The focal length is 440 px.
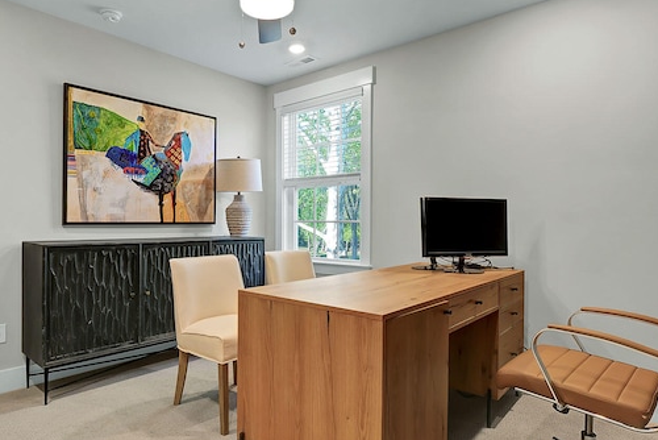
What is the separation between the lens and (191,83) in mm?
3762

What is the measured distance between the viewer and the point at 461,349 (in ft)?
8.71

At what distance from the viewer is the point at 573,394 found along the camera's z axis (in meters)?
1.69

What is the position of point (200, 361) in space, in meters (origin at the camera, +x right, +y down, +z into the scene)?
(-1.03, 1.13, 3.40)

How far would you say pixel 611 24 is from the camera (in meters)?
2.72

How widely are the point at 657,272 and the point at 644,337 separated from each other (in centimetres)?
38

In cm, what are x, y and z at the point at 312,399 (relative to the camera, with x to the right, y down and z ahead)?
(-6, 66, 159)

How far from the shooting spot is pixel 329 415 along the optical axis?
5.05 feet

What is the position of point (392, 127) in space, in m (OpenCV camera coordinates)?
(0.51, -0.75, 3.61)

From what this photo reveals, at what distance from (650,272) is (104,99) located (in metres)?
3.68

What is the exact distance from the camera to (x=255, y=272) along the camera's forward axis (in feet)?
12.1

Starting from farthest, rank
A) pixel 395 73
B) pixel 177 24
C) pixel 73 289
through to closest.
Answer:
pixel 395 73 > pixel 177 24 > pixel 73 289

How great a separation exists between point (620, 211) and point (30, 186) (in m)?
3.69

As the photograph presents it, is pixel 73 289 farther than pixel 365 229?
No

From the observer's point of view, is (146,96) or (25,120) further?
(146,96)

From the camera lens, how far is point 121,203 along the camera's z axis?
3.21m

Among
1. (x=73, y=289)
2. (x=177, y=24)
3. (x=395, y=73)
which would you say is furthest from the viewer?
(x=395, y=73)

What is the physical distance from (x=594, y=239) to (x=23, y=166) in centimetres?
364

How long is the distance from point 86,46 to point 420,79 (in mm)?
2491

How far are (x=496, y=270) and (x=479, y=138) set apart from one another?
969 mm

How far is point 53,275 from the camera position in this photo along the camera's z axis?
2.49 metres

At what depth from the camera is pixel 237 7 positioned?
284 centimetres

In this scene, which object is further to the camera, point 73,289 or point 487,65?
point 487,65
